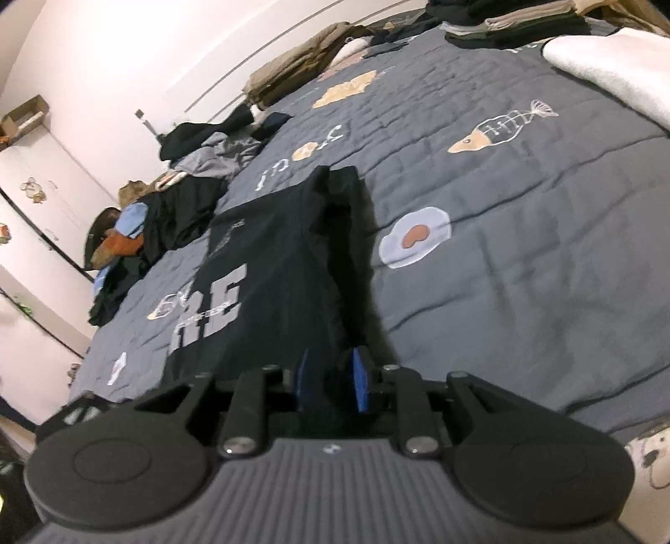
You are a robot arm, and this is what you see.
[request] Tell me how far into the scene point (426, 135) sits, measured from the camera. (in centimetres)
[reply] 35.8
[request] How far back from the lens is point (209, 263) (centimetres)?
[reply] 37.4
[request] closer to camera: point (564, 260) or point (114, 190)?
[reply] point (564, 260)
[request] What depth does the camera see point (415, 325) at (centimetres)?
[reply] 20.6
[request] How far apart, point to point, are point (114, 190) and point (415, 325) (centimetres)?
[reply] 284.0
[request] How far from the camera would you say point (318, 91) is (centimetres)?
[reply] 97.8
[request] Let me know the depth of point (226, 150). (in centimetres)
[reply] 78.0
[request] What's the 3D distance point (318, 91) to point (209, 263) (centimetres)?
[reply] 90.4
